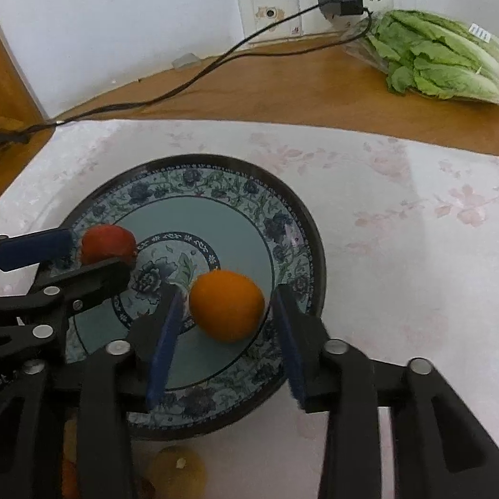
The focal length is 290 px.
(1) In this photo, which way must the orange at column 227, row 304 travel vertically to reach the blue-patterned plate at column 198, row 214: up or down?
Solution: up
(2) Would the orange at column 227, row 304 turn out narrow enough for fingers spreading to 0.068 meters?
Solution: Yes
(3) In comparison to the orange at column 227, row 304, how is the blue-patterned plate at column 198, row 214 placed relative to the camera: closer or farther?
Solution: farther
